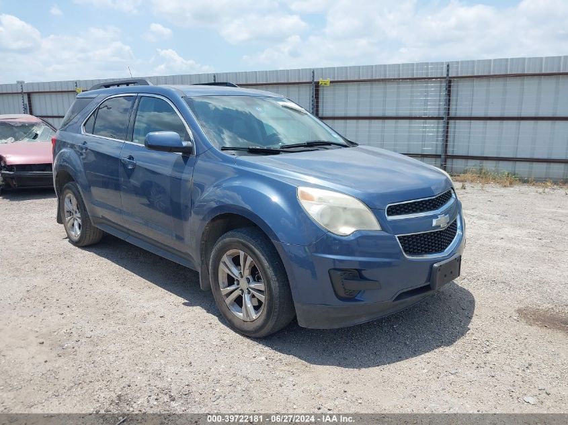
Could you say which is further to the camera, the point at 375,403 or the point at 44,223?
the point at 44,223

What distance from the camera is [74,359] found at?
10.5ft

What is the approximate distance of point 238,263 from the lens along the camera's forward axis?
3.52 metres

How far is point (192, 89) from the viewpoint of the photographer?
4.34m

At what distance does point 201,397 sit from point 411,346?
5.00 ft

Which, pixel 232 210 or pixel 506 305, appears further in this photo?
pixel 506 305

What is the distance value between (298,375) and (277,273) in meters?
0.66

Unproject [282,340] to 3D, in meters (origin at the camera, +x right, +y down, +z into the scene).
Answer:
(-0.01, 0.94, 3.46)

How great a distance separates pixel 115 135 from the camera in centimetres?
478

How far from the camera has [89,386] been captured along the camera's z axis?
2.88 m

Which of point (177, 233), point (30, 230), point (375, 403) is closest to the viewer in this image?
point (375, 403)

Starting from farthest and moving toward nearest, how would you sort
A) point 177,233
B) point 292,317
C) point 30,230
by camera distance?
point 30,230, point 177,233, point 292,317

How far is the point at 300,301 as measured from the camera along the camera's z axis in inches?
121

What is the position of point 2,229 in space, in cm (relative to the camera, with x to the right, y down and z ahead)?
(-404, 24, 675)

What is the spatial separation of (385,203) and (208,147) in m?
1.48

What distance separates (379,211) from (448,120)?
9436mm

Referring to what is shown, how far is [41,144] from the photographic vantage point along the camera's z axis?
955 cm

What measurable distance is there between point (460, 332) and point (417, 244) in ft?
3.01

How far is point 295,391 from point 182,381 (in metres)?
0.71

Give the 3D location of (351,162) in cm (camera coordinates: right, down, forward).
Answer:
(53, -39, 368)

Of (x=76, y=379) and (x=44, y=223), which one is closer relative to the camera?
(x=76, y=379)

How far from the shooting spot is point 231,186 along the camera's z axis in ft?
11.1

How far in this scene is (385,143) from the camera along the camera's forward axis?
12344 millimetres
